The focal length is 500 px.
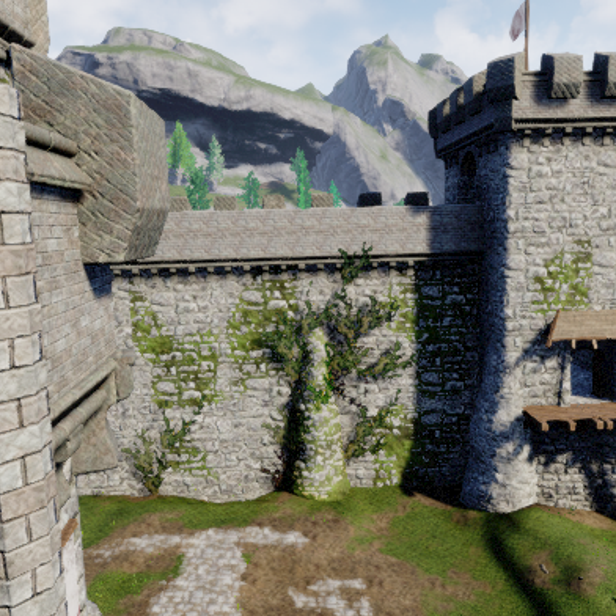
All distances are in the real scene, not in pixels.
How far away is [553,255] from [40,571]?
1018 inches

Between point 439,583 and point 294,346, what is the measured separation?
43.5ft

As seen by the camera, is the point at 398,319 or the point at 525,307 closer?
the point at 525,307

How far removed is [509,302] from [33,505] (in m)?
24.7

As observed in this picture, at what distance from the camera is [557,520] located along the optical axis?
2539 centimetres

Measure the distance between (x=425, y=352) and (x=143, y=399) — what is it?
53.0 ft

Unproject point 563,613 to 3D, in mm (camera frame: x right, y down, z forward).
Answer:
(10049, 11946, 20311)

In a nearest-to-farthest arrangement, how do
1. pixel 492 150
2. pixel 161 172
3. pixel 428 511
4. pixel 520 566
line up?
1. pixel 161 172
2. pixel 520 566
3. pixel 492 150
4. pixel 428 511

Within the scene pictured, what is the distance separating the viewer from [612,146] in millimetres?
24332

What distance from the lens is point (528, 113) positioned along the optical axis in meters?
23.5

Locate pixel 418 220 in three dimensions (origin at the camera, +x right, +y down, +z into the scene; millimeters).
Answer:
(6034, -4787, 27068)

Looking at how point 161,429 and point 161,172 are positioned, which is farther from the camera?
point 161,429

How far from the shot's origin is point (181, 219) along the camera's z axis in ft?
87.3

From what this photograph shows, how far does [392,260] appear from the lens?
27.4 metres

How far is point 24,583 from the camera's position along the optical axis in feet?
13.9

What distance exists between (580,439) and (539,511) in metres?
4.53

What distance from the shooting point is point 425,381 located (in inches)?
1145

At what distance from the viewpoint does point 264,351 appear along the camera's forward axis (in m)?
28.4

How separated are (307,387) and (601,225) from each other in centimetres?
1718

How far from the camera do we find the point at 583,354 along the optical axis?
1277 inches

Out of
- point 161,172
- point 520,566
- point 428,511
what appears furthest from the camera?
point 428,511

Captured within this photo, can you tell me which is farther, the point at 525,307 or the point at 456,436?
the point at 456,436

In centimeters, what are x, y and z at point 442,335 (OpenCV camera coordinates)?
(766, 150, 2867)
